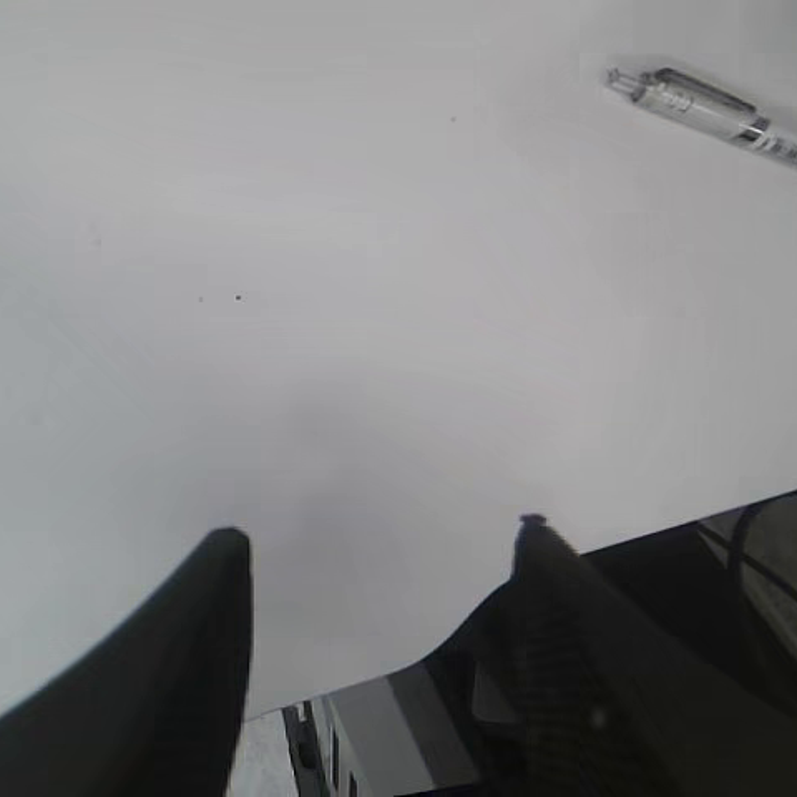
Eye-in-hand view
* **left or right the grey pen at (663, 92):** right
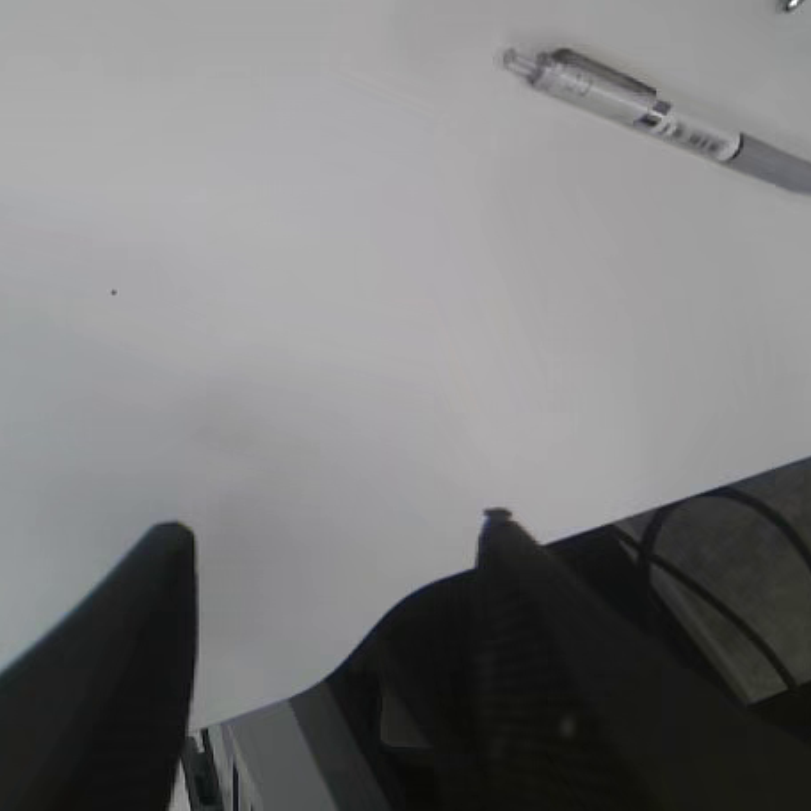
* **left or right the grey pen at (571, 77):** right
